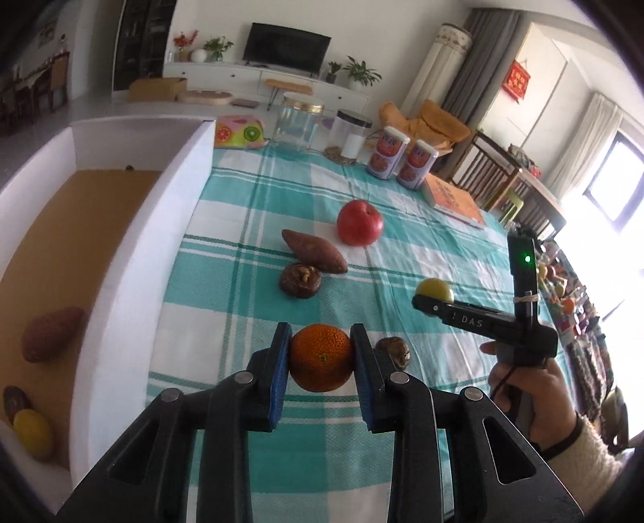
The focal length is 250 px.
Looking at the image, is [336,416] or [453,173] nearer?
[336,416]

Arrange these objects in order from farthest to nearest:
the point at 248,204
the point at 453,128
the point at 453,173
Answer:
the point at 453,173
the point at 453,128
the point at 248,204

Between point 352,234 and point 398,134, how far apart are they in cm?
30.7

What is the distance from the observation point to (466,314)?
196mm

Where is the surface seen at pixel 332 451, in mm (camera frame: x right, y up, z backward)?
(12, -168, -181)

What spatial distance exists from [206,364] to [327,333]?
156mm

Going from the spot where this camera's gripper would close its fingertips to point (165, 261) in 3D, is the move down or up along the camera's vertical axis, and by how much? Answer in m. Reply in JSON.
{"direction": "up", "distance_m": 0.040}

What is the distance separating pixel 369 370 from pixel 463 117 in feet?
9.05

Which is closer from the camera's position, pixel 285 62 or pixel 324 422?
pixel 324 422

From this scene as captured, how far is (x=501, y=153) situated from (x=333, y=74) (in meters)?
1.88

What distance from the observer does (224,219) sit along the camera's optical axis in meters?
0.32

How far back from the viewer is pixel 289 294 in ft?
0.88

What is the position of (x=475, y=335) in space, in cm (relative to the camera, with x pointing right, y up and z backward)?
(25.3, -11.1, -33.1)

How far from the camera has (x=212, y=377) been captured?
19.4 centimetres

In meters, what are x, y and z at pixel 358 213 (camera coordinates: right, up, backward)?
(0.054, 0.071, -0.330)

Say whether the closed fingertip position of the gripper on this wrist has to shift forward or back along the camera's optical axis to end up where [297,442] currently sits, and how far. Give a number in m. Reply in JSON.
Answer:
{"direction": "forward", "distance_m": 0.049}

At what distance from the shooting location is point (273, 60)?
195.5 centimetres

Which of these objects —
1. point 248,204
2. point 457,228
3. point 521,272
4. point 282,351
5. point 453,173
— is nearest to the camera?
point 282,351

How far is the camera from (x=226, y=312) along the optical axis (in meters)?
0.24

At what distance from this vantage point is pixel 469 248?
1.616ft

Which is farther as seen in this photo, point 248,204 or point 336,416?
point 248,204

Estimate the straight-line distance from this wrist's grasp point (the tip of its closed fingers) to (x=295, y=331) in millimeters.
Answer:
129

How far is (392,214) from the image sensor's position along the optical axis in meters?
0.46

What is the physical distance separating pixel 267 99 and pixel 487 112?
2.29 m

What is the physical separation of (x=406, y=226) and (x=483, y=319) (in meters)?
0.30

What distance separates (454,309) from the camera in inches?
8.13

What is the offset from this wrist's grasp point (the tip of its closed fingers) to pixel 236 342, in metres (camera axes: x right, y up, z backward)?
(-0.080, -0.039, -0.093)
